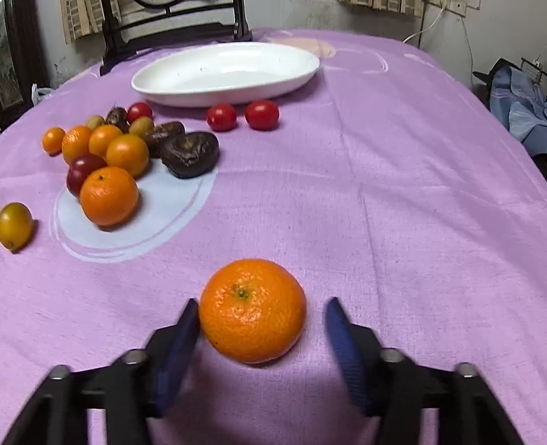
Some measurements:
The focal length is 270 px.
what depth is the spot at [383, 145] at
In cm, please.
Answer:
21.8cm
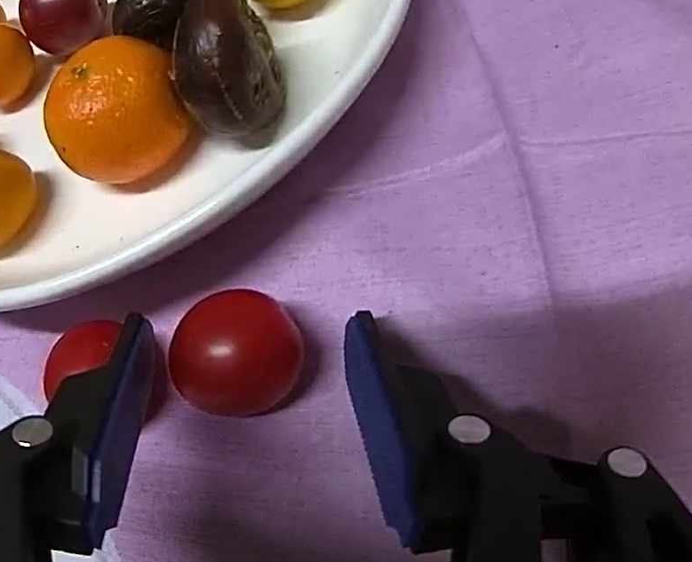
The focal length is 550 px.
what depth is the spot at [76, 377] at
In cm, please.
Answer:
9.1cm
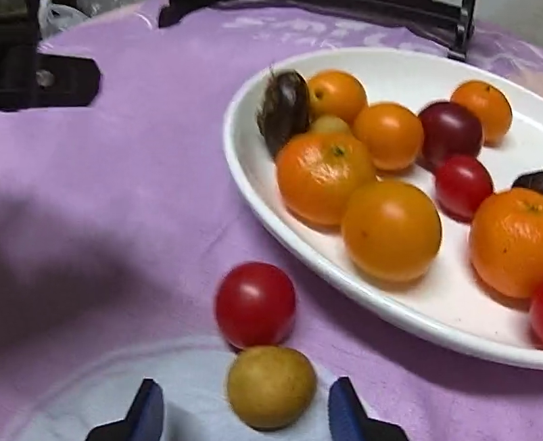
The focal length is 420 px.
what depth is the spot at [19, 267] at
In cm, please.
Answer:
17.7cm
